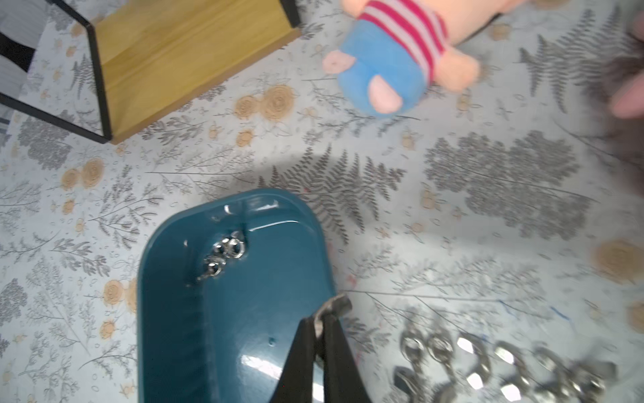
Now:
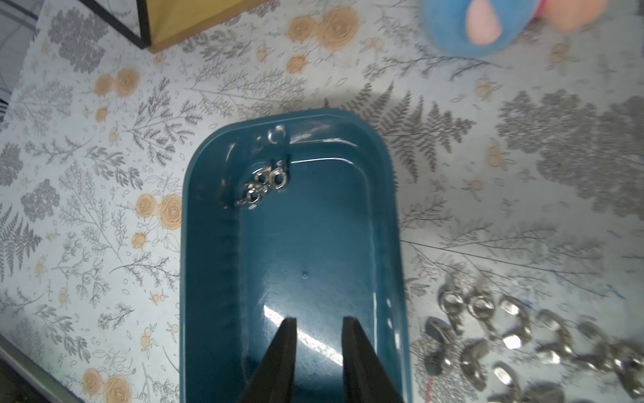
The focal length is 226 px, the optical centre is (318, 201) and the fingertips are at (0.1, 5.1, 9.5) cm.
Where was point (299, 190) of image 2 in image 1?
[257, 257]
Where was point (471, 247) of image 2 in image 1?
[422, 289]
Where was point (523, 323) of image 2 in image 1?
[480, 360]
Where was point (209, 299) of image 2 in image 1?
[173, 388]
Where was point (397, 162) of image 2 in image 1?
[344, 216]
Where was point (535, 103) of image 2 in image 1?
[454, 147]
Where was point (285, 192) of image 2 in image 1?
[245, 260]
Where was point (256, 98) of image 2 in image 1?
[211, 173]
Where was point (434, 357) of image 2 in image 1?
out of view
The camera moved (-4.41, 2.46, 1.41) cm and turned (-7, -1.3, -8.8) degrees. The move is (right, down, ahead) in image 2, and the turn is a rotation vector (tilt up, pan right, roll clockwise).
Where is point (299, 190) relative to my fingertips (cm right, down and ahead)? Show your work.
Match in image 1: (257, 257)
Lens distortion: small
With the camera's turn undone = (257, 257) rotated by (7, 1.3, 8.8) degrees = (258, 219)
Shift in x = 258 - 299 = -41 px
Pixels from centre = 258 - 318 = -60 px
Depth = (focal length * move right - pixels from centre * move ahead) / shift = (226 * (-4.41) - (-60) * 1.41) / (-41) = (-996.66 - (-84.6)) / (-41) = -912.06 / (-41) = 22.2 cm
Right of the camera = (x - centre x) * depth / focal length = (299 - 318) * 22.2 / 226 = -1.9 cm
Down from the camera = (y - centre y) * depth / focal length = (190 - 201) * 22.2 / 226 = -1.1 cm
Offset = (right, down, depth) - fingertips = (-1.9, -1.1, 22.2) - (0.1, 5.1, 9.5) = (-2.0, -6.2, 12.7) cm
Between the fingers? no
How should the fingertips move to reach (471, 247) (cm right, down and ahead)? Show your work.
Match in image 1: (422, 289)
Lens distortion: small
With the camera's turn undone = (422, 289) rotated by (7, 1.3, 8.8) degrees = (411, 274)
Shift in x = 411 - 471 = -60 px
Pixels from centre = 411 - 318 = 93 px
Depth = (focal length * move right - pixels from centre * move ahead) / shift = (226 * (-4.41) - 93 * 1.41) / (-60) = (-996.66 - 131.13) / (-60) = -1127.79 / (-60) = 18.8 cm
Right of the camera ≈ 12.7 cm
Down from the camera ≈ 3.6 cm
Offset = (right, down, depth) - fingertips = (12.7, 3.6, 18.8) - (0.1, 5.1, 9.5) = (12.6, -1.5, 9.3) cm
Between the fingers? no
